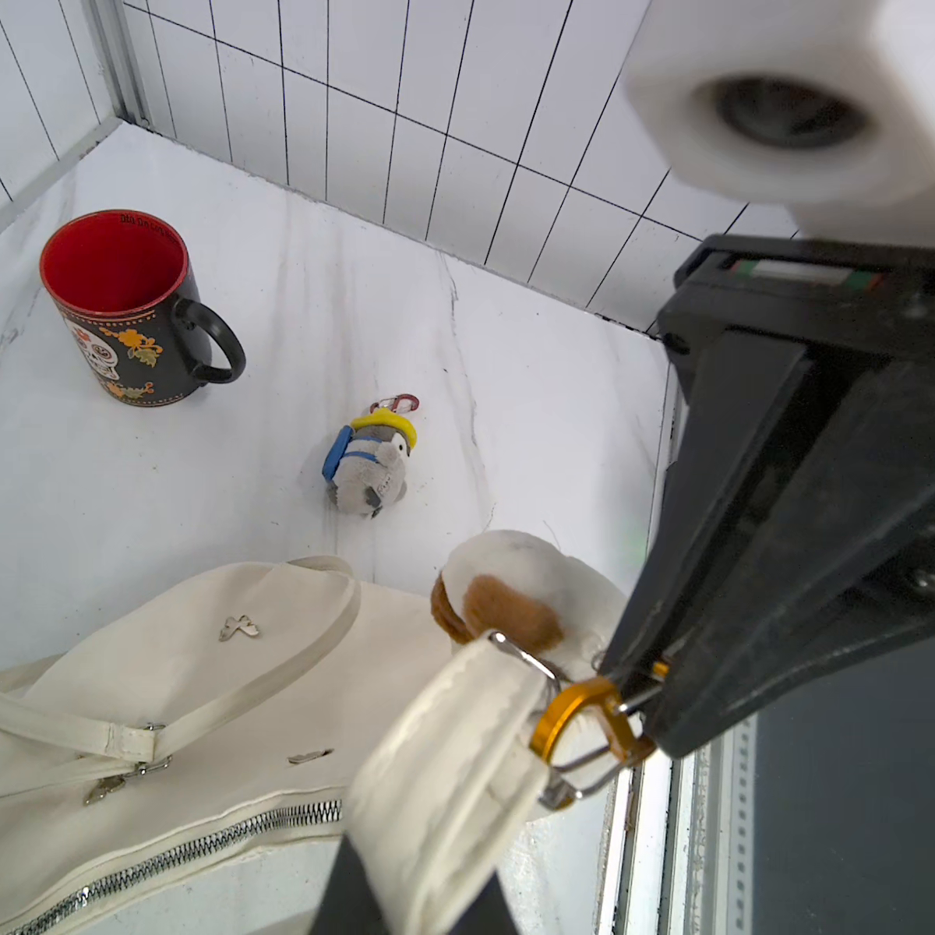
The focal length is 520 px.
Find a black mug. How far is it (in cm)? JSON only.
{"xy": [114, 261], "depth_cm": 42.0}
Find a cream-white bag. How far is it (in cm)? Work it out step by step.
Pixel: (15, 809)
Edges: (64, 654), (149, 892)
Span in pixels = sqrt((149 - 64)**2 + (892 - 654)**2) = 253 px
Actual span ~ 11.6 cm
Depth = focal length * actual span / span in pixels = 520 * 11.6 / 253 = 23.8 cm
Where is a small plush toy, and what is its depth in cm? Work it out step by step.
Pixel: (363, 472)
Edges: (357, 513), (380, 401)
Span in pixels = sqrt((380 - 357)**2 + (513 - 401)**2) = 114 px
Actual span ~ 9.3 cm
Depth = focal length * actual span / span in pixels = 520 * 9.3 / 114 = 42.4 cm
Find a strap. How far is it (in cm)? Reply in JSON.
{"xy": [129, 745], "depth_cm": 24.0}
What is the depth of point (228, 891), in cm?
32.7
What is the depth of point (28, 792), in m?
0.228
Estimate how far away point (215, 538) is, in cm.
42.0
